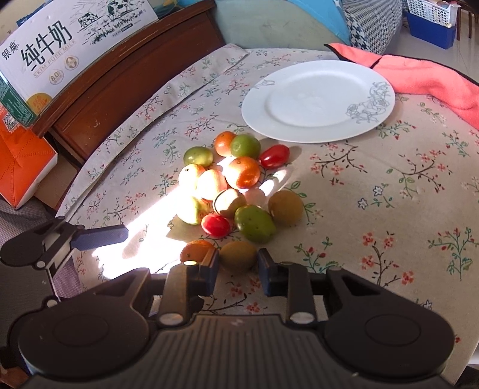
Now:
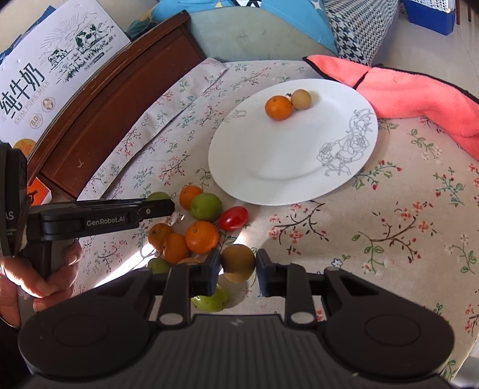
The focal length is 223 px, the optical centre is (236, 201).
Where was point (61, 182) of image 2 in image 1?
[74, 140]
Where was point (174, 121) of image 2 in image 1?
[196, 93]
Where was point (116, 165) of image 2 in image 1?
[134, 128]
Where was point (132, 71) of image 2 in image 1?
[159, 43]
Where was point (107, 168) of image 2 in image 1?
[124, 129]
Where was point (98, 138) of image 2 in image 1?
[119, 100]
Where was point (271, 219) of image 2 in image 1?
[311, 158]
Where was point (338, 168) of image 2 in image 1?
[367, 118]
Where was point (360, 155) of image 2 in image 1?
[383, 110]
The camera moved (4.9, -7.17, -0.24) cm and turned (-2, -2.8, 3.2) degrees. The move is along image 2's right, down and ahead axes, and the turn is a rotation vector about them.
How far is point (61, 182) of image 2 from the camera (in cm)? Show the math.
In image 1: (74, 140)
Lens distortion: too large to triangulate
Estimated depth: about 33.9 cm
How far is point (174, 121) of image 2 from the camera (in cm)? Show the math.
In image 1: (196, 93)
Lens distortion: too large to triangulate
Estimated depth: about 41.7 cm
